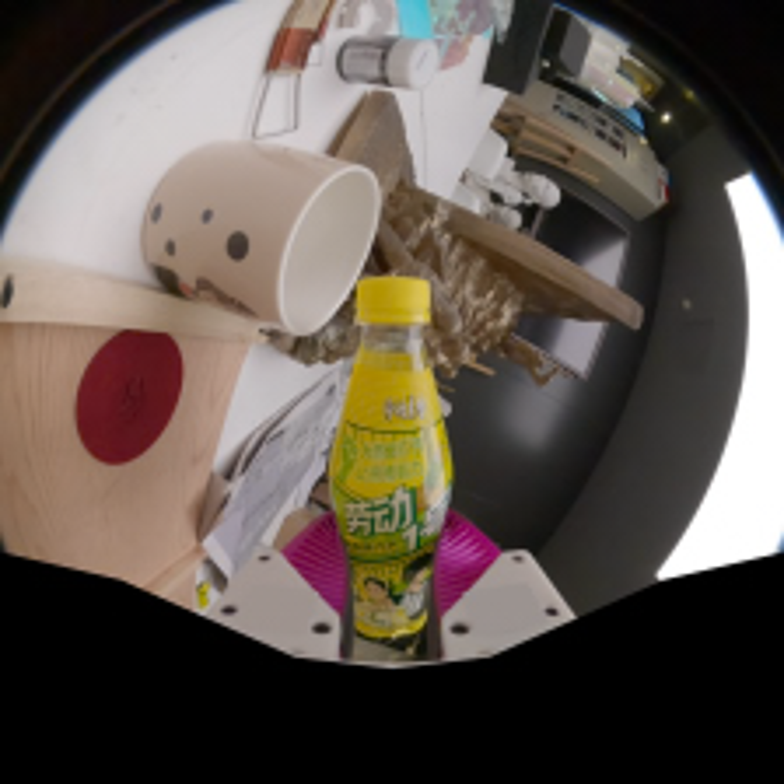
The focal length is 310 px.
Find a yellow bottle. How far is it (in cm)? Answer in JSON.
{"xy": [390, 463], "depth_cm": 10.6}
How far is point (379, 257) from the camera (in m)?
0.307
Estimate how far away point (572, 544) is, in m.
2.069
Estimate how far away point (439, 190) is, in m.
0.644
